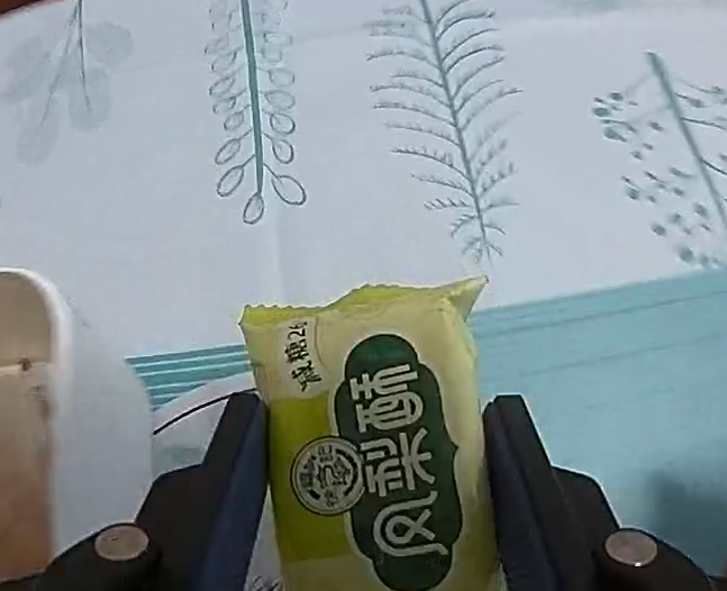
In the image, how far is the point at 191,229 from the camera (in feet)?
0.91

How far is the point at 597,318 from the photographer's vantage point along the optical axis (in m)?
0.25

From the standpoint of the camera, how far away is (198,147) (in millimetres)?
290

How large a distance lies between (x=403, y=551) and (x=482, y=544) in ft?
0.04

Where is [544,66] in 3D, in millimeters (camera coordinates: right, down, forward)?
(80, -100, 288)

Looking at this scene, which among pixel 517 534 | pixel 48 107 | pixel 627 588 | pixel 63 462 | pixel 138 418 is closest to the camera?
pixel 627 588

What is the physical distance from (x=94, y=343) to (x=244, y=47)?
173 mm

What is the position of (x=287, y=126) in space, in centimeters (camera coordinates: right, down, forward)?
(-3.3, -7.2, 28.9)

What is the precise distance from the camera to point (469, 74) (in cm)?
29.1

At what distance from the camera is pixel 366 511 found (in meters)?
0.11

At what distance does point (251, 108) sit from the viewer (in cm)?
29.4

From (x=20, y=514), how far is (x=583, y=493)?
0.708 feet

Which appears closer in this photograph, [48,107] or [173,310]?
[173,310]

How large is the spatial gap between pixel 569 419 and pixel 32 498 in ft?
0.65

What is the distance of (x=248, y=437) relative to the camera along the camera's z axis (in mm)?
106

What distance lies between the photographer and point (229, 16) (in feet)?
1.03

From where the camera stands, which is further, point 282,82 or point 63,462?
point 282,82

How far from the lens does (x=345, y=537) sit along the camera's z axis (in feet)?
0.35

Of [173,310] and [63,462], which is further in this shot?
[173,310]

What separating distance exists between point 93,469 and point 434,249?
15.0 centimetres

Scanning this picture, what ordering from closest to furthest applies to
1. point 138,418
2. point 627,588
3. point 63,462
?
point 627,588, point 63,462, point 138,418

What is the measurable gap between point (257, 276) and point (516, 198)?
10.7 cm

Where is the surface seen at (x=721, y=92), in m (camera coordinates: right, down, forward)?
(0.164, -0.090, 0.278)
